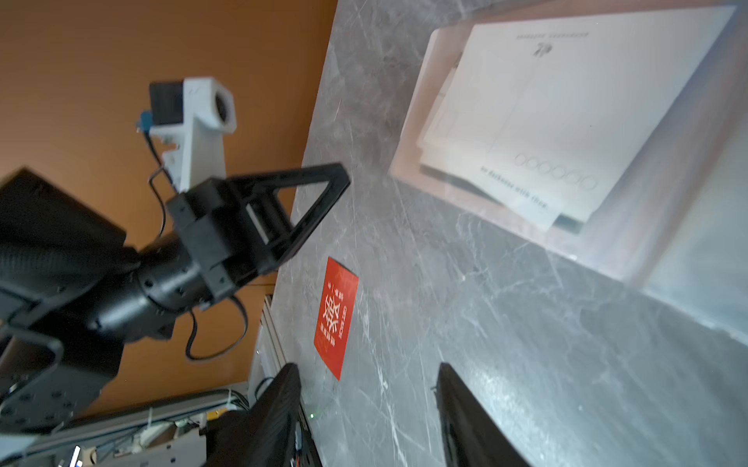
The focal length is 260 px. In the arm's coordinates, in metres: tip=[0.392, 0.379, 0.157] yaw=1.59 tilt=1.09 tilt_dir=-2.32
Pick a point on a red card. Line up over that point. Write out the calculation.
Red card: at (341, 283)
Where the gripper would land: (536, 336)
Gap right in the image ≈ -0.250 m
Gap up in the image ≈ 0.034 m
Image right, in the arm's axes = (cos(yaw), sin(yaw)) = (cos(1.59), sin(1.59)) = (-0.019, 1.000)
Image up, in the arm's axes = (-sin(yaw), cos(yaw)) = (-1.000, -0.019)
Move = gap right · image right + gap up · image up = -0.250 · (-0.019, 1.000) + 0.034 · (-1.000, -0.019) = (-0.029, -0.251) m
Target = tip + move = (0.392, 0.379) + (-0.029, -0.251) = (0.363, 0.128) m
Length of the move = √((-0.029)² + (-0.251)²) = 0.253 m
Lined up before moving (within 0.02 m)? 0.253 ≥ 0.02, so no
